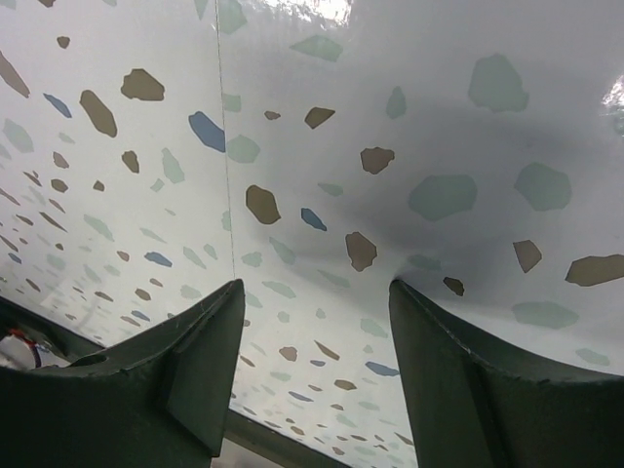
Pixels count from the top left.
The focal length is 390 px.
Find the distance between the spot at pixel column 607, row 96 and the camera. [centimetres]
7.9 centimetres
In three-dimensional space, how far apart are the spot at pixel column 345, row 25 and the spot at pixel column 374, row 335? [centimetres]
13.4 centimetres
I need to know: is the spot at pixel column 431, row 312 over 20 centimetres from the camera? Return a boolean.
false
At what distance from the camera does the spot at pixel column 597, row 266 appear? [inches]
4.3 inches
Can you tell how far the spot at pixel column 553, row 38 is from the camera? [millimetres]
76 millimetres
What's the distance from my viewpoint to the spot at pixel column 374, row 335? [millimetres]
181 millimetres
